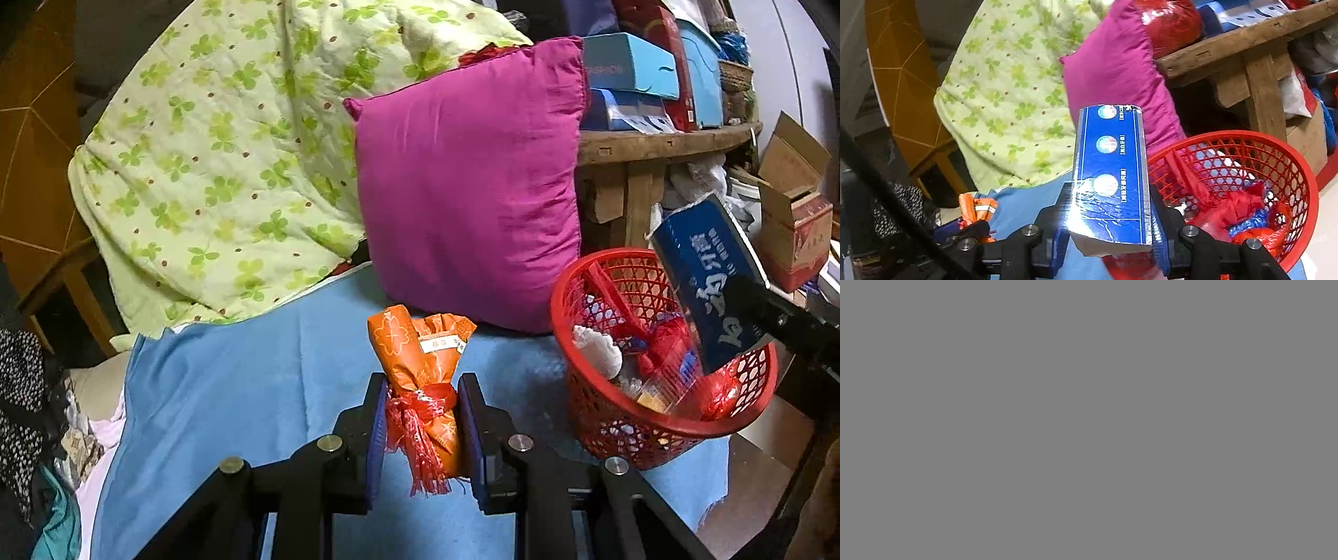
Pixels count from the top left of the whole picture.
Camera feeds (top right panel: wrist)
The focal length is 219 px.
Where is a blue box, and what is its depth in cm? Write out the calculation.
Location: (1112, 168)
Edge pixels: (1071, 183), (1148, 175)
Size in the image = √((1148 − 1071)² + (183 − 175)²) = 77 px
Actual size ≈ 3.8 cm
Distance from the camera = focal length × actual size / size in the image = 219 × 3.8 / 77 = 10.8 cm
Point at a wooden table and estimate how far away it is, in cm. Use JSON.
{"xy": [1257, 36], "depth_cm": 34.6}
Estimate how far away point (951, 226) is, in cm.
17.3
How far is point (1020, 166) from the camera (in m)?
1.021
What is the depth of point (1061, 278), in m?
0.330
